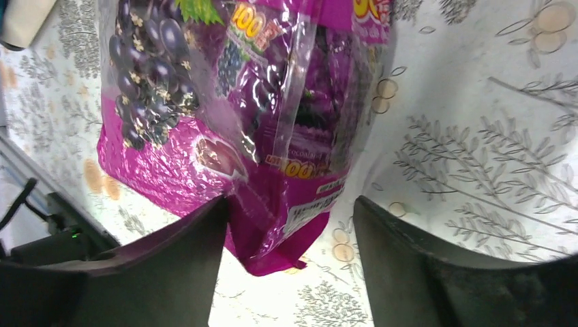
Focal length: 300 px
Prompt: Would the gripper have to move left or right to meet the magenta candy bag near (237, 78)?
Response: Left

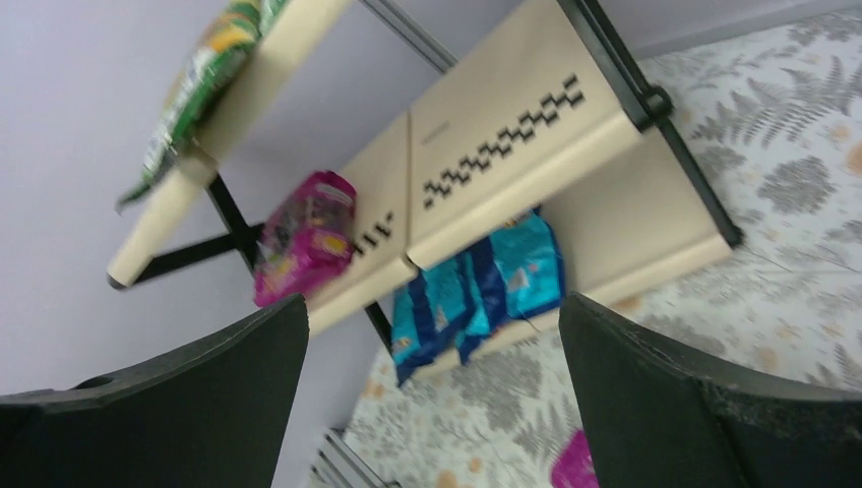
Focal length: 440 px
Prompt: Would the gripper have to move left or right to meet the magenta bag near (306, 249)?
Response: Left

